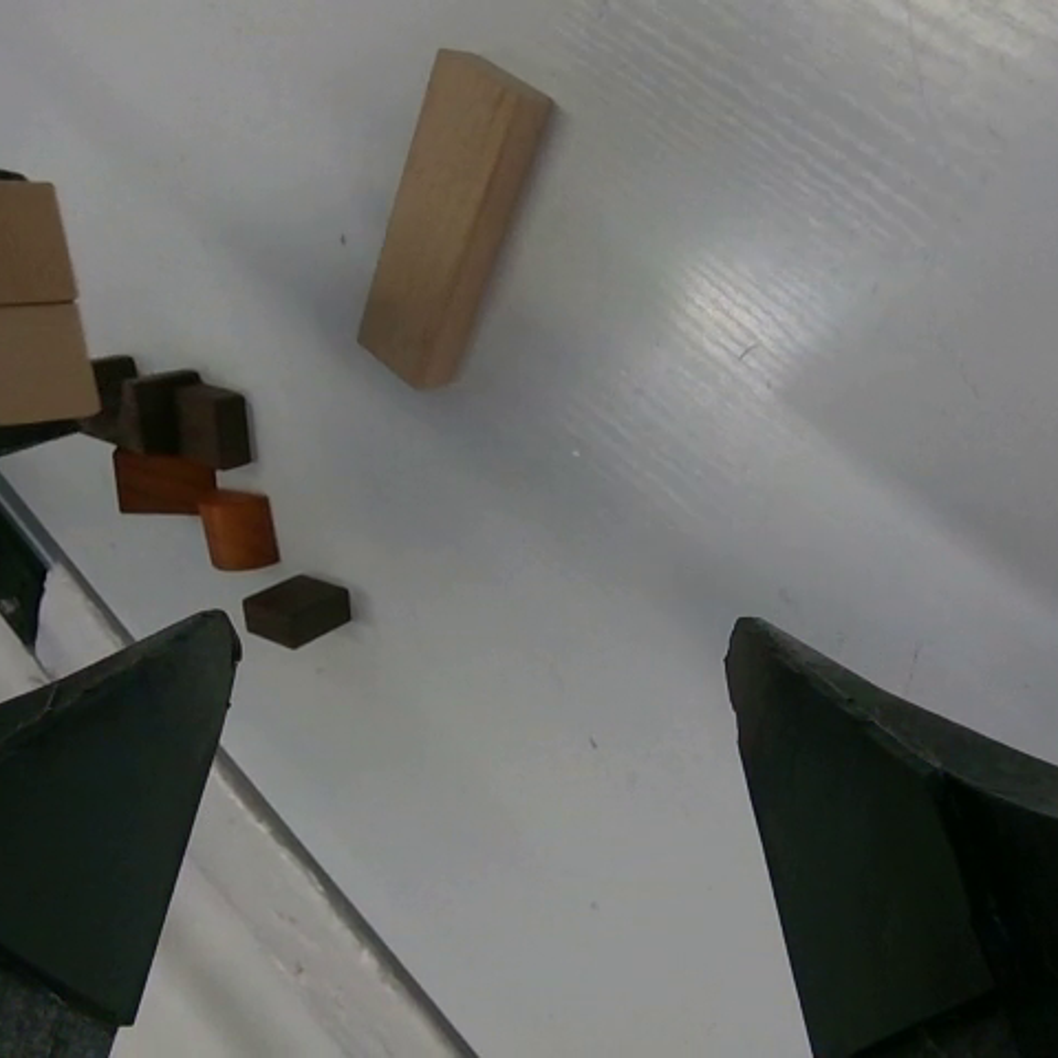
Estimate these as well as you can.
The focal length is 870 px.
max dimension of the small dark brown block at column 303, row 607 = 1.6 inches
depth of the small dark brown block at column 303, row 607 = 12.9 inches
